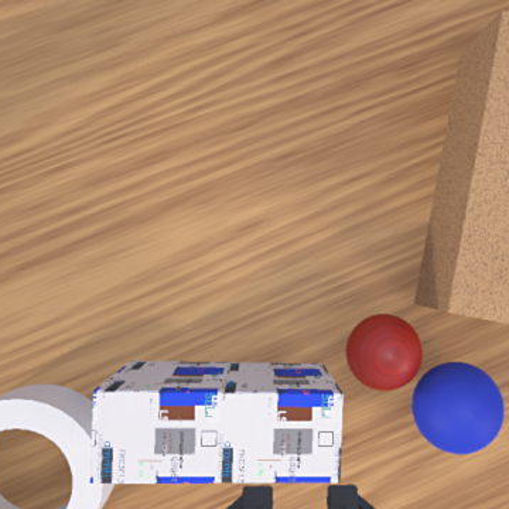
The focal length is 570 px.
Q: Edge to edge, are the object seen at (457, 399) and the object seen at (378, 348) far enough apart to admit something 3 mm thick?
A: yes
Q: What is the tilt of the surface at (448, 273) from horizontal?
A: 88 deg
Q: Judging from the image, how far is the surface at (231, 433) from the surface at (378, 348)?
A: 119 mm
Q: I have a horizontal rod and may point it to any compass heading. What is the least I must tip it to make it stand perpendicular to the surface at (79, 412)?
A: 0 deg
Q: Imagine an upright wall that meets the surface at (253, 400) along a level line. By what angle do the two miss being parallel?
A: 88 deg
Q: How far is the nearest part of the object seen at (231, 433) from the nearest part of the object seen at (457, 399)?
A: 64 mm
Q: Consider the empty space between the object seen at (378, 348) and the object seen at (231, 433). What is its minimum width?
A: 16 mm
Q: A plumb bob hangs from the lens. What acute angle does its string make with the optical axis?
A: 1 deg
